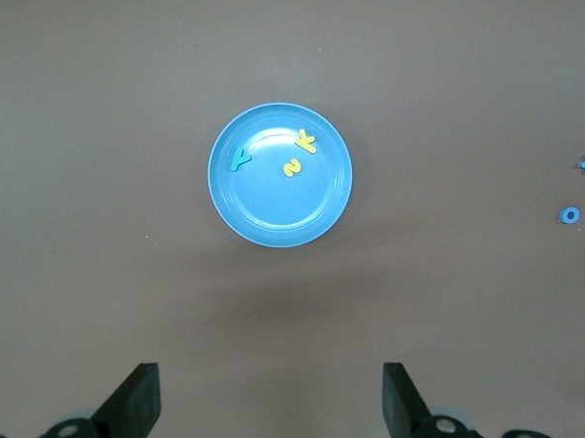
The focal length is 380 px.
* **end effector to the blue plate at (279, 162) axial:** 384 millimetres
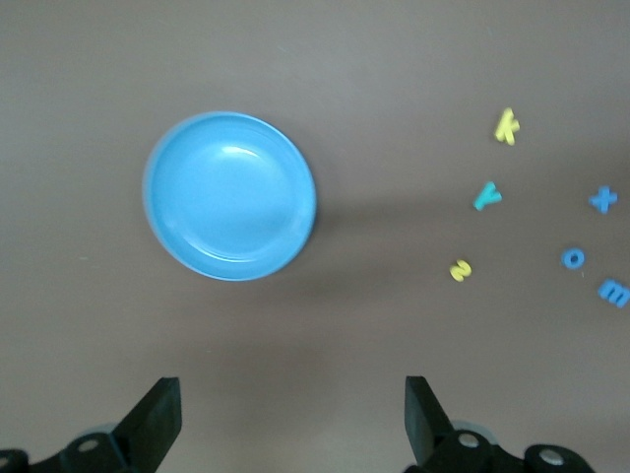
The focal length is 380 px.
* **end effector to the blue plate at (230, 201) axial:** 308 millimetres
